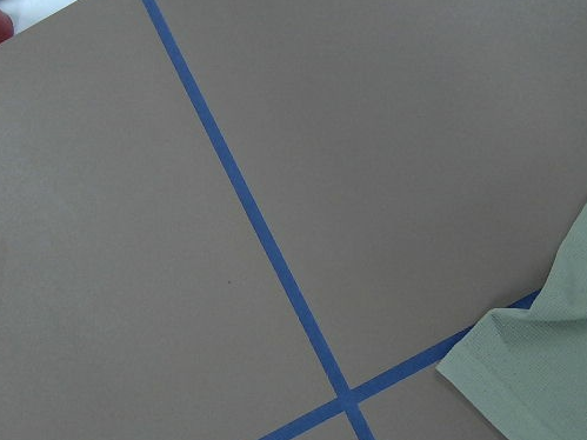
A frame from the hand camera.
depth at point (345,174) - 40.9 centimeters
point (441,210) depth (from camera) - 39.0 centimeters
point (51,170) depth value - 45.5 centimeters
distance from camera to point (182,272) - 41.5 centimeters
